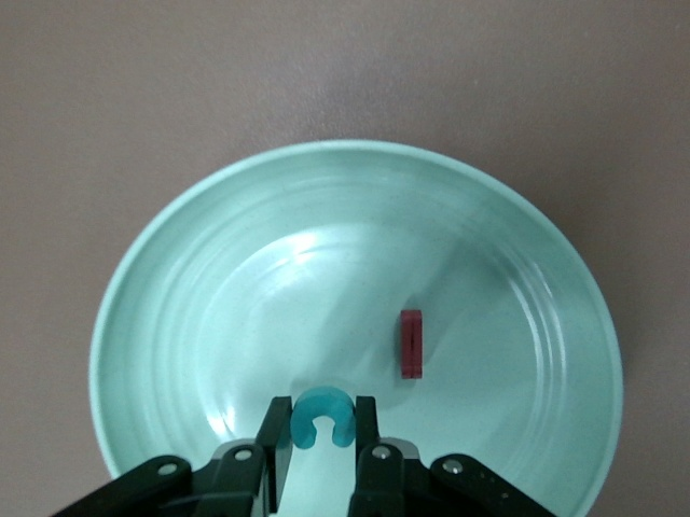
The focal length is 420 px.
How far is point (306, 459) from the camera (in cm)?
17.6
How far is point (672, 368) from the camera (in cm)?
17.0
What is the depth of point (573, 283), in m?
0.146
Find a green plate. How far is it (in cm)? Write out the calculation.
Location: (194, 281)
Edges: (105, 296), (617, 342)
Size in pixels = sqrt((617 - 105)^2 + (342 - 296)^2) = 514 px
Physical size ≈ 18.5 cm
Distance = focal length * physical size / size in pixels = 420 * 18.5 / 514 = 15.1 cm
